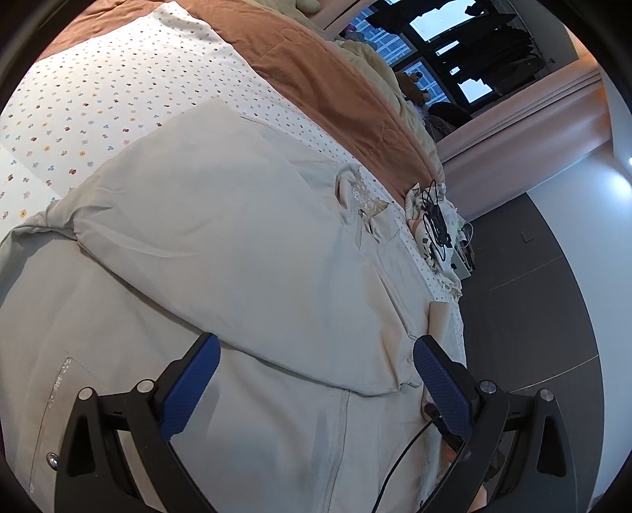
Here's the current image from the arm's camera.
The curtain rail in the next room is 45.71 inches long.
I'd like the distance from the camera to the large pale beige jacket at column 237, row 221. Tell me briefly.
Roughly 9.1 inches.
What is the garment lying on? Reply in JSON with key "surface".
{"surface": "bed"}
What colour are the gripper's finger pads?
dark blue
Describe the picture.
A gripper with two blue-padded fingers is held over a pale beige garment on a bed with a patterned white sheet and a rust-brown blanket.
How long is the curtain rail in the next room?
The curtain rail in the next room is 45.71 inches long.
